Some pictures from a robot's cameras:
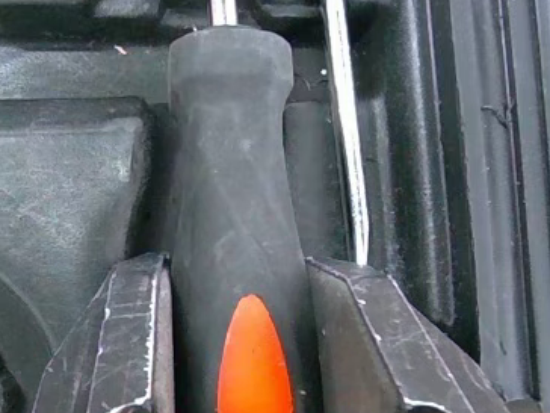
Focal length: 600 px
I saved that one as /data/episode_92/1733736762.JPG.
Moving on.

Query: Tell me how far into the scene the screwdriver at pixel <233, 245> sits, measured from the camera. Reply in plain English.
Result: From the lens, the screwdriver at pixel <233, 245> is about 82 millimetres away.
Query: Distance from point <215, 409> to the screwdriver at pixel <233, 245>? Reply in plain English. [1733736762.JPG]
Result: The 3D distance between the screwdriver at pixel <233, 245> and point <215, 409> comes to 22 millimetres.
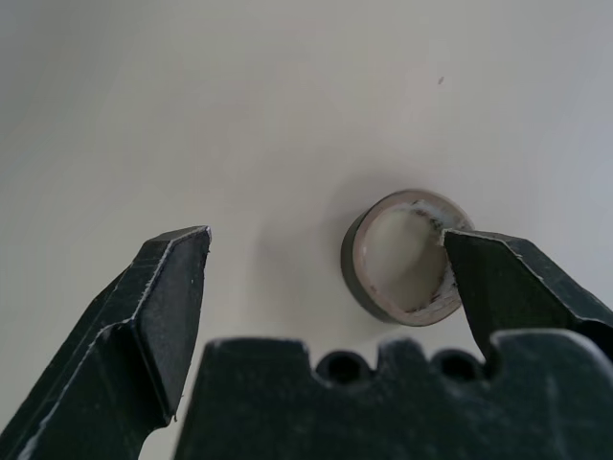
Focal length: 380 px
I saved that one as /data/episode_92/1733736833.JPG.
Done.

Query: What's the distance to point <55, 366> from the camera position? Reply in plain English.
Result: Point <55, 366> has a depth from the camera of 53 millimetres.
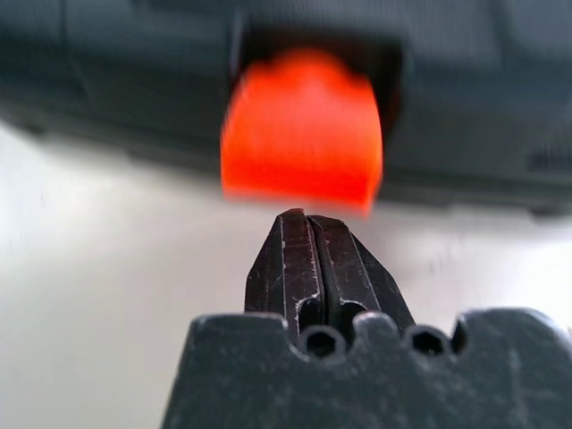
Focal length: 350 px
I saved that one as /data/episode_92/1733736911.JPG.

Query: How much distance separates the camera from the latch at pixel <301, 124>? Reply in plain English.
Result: The estimated depth of the latch at pixel <301, 124> from the camera is 66 millimetres.
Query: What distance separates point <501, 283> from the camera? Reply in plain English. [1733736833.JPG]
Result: Point <501, 283> has a depth from the camera of 78 millimetres.
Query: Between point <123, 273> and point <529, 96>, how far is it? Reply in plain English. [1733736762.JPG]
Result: Going straight from point <529, 96> to point <123, 273> covers 76 millimetres.
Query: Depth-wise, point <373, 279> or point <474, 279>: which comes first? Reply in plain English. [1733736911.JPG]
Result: Looking at point <373, 279> and point <474, 279>, what sits nearer the lens is point <373, 279>.
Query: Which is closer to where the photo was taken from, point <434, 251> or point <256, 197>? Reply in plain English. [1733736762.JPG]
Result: In the comparison between point <434, 251> and point <256, 197>, the closer to the camera is point <256, 197>.
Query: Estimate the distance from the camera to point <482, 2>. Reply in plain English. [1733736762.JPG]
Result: Measured from the camera, point <482, 2> is 112 millimetres away.
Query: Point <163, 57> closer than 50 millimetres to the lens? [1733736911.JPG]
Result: no
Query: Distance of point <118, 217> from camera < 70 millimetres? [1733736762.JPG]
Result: no
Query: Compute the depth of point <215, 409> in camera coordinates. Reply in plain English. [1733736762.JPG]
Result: The distance between the camera and point <215, 409> comes out to 73 millimetres.
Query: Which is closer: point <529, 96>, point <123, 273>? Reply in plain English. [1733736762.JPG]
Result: Out of point <529, 96> and point <123, 273>, closest to the camera is point <123, 273>.
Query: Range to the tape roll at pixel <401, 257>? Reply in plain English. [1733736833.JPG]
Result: The range from the camera to the tape roll at pixel <401, 257> is 143 millimetres.
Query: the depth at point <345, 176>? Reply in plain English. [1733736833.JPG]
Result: Measured from the camera, point <345, 176> is 151 millimetres away.
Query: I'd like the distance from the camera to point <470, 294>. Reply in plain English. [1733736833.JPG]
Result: In camera coordinates, point <470, 294> has a depth of 93 millimetres.
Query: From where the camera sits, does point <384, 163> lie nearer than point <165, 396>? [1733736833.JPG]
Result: no
